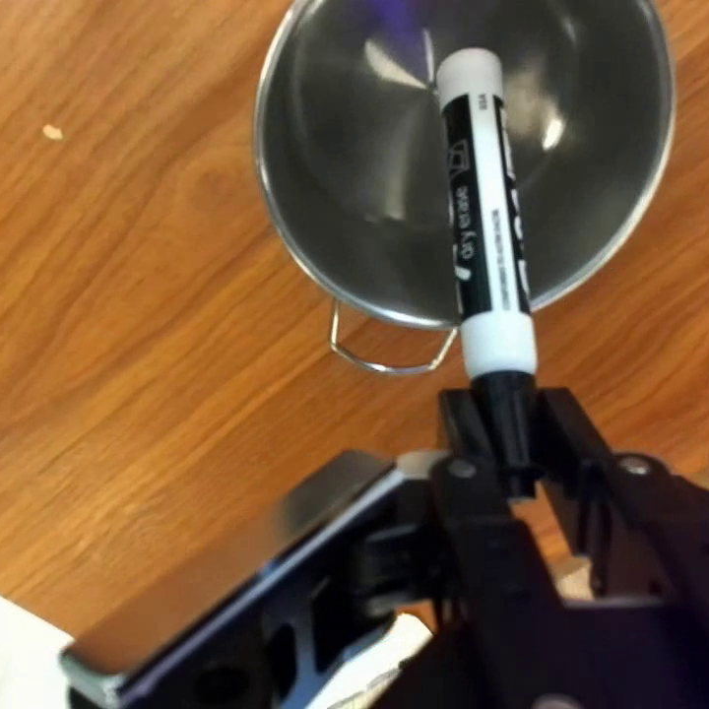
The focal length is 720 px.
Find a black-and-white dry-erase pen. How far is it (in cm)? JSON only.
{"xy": [496, 328], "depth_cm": 16.2}
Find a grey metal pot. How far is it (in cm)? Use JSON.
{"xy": [348, 126], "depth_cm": 21.6}
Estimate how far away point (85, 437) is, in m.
0.288
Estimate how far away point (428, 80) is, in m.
0.214
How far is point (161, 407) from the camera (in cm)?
28.2
